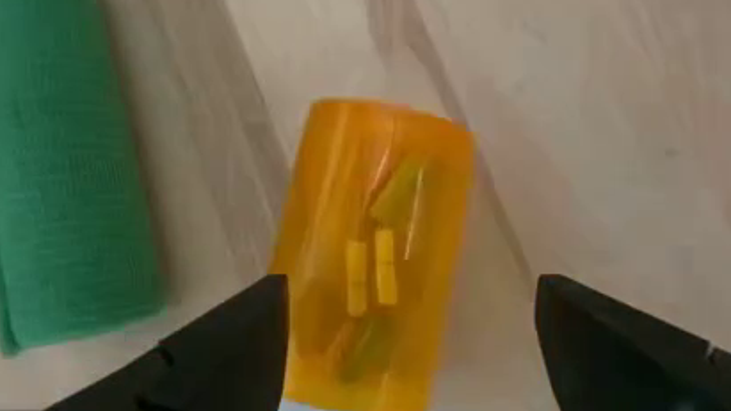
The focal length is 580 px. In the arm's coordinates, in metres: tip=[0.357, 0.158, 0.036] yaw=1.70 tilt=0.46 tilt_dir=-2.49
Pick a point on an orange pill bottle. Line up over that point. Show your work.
Orange pill bottle: pixel (379, 276)
Where the gripper would land: (411, 295)
Gap right in the image ≈ -0.006 m
Gap up in the image ≈ 0.004 m
Image right, in the arm's axes = (cos(yaw), sin(yaw)) = (cos(1.70), sin(1.70)) = (-0.129, 0.992)
Image up, in the arm's axes = (-sin(yaw), cos(yaw)) = (-0.992, -0.129)
Move = gap right × image right + gap up × image up = -0.006 × (-0.129, 0.992) + 0.004 × (-0.992, -0.129) = (-0.003, -0.006) m
Goal = tip + move = (0.357, 0.158) + (-0.003, -0.006) = (0.354, 0.152) m
Distance to move = √((-0.003)² + (-0.006)²) = 0.007 m
Lined up before moving (within 0.02 m)? 0.007 < 0.02, so yes
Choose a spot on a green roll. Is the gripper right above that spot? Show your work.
Green roll: pixel (41, 125)
Where the gripper would land: (411, 295)
Gap right in the image ≈ -0.088 m
Gap up in the image ≈ 0.036 m
Image right, in the arm's axes = (cos(yaw), sin(yaw)) = (cos(1.70), sin(1.70)) = (-0.129, 0.992)
Image up, in the arm's axes = (-sin(yaw), cos(yaw)) = (-0.992, -0.129)
Move = gap right × image right + gap up × image up = -0.088 × (-0.129, 0.992) + 0.036 × (-0.992, -0.129) = (-0.024, -0.092) m
Goal = tip + move = (0.357, 0.158) + (-0.024, -0.092) = (0.333, 0.066) m
Distance to move = √((-0.024)² + (-0.092)²) = 0.095 m
Lined up (within 0.02 m)? 0.095 ≥ 0.02, so no
